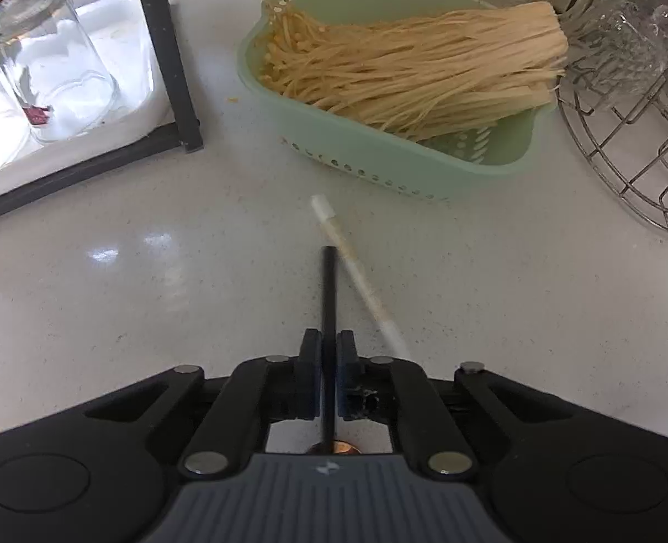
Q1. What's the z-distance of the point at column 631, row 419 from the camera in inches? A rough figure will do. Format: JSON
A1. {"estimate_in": 7}

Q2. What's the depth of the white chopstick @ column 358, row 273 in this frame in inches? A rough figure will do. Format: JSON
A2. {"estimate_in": 8}

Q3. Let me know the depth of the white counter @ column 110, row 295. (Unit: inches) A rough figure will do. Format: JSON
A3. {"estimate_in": 7}

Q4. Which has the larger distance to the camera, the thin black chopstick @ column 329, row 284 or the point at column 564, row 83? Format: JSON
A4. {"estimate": "point at column 564, row 83"}

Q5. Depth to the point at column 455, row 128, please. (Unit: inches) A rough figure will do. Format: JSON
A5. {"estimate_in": 7}

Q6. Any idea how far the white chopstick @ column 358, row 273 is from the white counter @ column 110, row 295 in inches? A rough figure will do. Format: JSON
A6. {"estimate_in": 5}

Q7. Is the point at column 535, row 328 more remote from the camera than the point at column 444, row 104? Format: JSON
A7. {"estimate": true}

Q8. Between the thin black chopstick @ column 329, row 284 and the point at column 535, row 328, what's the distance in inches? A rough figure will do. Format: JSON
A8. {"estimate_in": 4}

